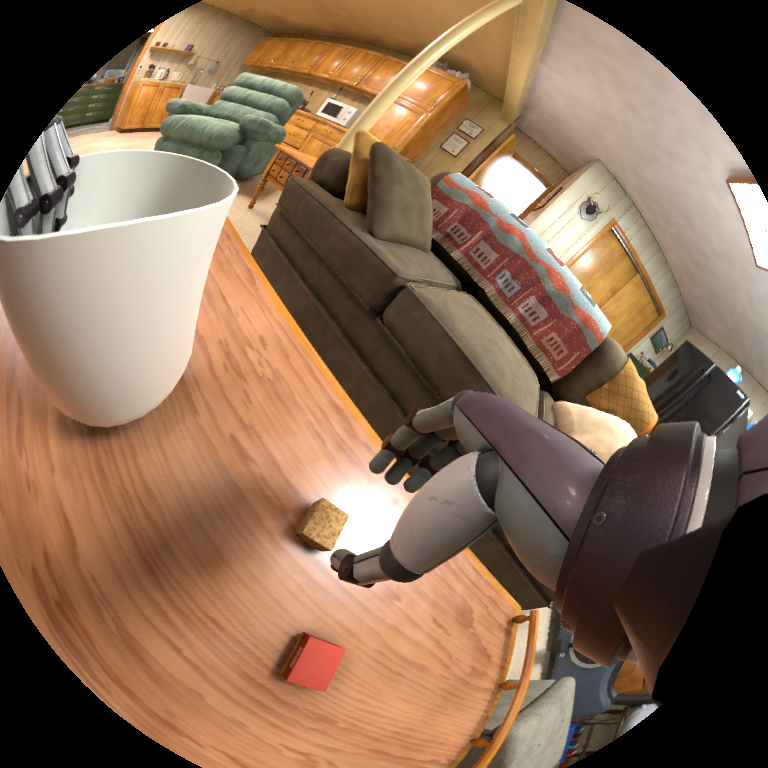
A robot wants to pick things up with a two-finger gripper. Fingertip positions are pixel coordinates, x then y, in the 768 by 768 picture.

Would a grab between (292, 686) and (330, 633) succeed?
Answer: Yes

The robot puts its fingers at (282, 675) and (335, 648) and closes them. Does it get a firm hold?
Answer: No

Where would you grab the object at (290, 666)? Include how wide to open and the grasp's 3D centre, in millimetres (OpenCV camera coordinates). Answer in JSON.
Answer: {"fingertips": [[281, 649], [338, 669]], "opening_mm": 62, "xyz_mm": [-68, 255, 128]}

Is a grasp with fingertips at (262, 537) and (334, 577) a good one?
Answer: No

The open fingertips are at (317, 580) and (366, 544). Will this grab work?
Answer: No

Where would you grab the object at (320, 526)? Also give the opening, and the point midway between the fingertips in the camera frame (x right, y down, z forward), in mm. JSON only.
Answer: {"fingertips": [[295, 510], [341, 540]], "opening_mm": 57, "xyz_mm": [-66, 144, 226]}

